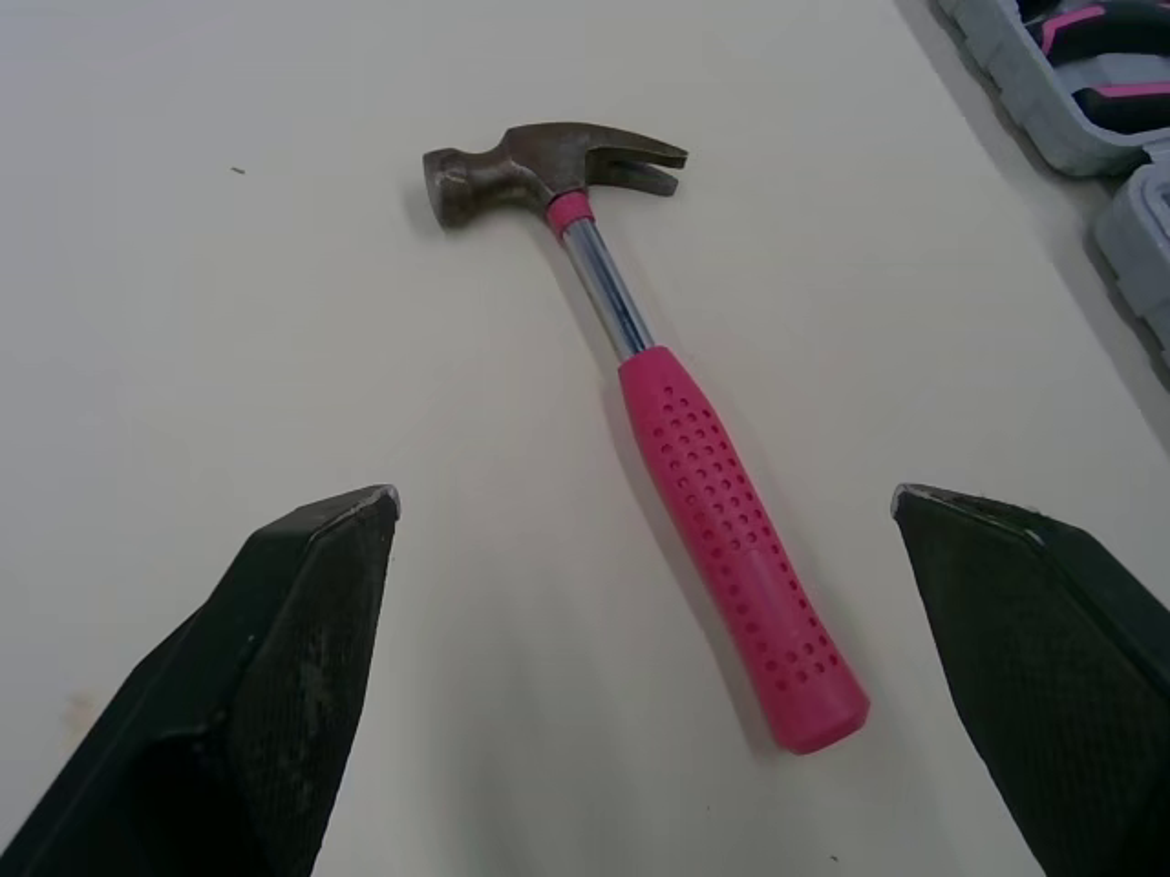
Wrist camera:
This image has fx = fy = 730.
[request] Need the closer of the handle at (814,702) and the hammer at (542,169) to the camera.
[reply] the handle
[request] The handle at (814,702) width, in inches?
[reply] 0.8 inches
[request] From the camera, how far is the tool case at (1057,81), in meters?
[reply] 0.222 meters
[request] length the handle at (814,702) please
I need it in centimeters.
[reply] 10.1 centimeters
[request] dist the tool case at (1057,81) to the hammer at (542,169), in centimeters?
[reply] 16.4 centimeters
